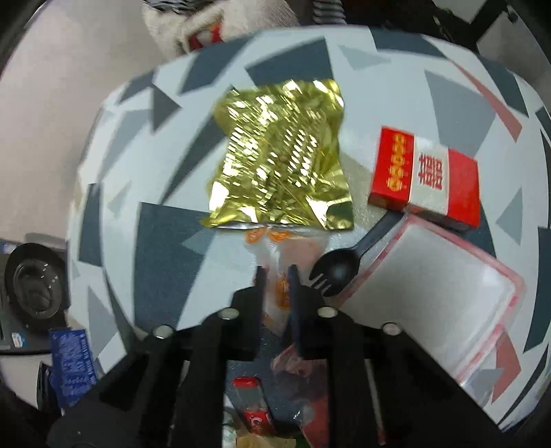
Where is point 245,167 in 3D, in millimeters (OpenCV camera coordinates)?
(-23, -40, 153)

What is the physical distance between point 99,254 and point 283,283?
0.27 m

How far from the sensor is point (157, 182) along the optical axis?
0.681 feet

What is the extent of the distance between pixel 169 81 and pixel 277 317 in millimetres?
352

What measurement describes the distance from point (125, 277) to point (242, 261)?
0.530 feet

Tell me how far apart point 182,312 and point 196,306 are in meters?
0.02

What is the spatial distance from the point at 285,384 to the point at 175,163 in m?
0.23

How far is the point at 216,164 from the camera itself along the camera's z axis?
0.621 feet

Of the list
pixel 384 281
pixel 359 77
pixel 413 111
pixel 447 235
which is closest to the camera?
pixel 447 235

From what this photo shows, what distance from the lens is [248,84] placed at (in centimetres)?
20.0

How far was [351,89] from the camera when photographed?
0.17 meters

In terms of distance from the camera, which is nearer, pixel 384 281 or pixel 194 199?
pixel 384 281

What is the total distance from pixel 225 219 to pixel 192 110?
15.7cm

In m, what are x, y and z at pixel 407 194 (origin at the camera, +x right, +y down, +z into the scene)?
(0.084, -0.017, 0.116)

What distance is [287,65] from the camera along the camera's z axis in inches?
7.59

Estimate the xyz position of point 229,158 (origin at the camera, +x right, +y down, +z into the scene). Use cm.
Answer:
(-3.7, -5.1, 16.1)

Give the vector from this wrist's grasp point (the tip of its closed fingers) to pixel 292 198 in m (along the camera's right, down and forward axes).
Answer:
(0.011, -0.052, 0.017)

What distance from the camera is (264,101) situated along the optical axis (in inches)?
6.29

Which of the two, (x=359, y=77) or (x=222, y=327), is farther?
(x=359, y=77)

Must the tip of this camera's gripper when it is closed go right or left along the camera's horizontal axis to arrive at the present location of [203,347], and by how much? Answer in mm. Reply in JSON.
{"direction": "left", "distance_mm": 25}

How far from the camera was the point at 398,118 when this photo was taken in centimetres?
15.1

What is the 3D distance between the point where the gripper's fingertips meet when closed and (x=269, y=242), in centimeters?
3.2

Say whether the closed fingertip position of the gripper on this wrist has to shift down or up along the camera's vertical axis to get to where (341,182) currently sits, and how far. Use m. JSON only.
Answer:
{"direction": "up", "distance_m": 0.065}

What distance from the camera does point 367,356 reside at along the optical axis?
2.59 inches

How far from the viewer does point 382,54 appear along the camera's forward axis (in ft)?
0.54

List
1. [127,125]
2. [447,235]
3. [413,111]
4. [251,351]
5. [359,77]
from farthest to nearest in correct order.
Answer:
[127,125]
[359,77]
[413,111]
[447,235]
[251,351]

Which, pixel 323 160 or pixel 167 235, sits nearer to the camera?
pixel 323 160
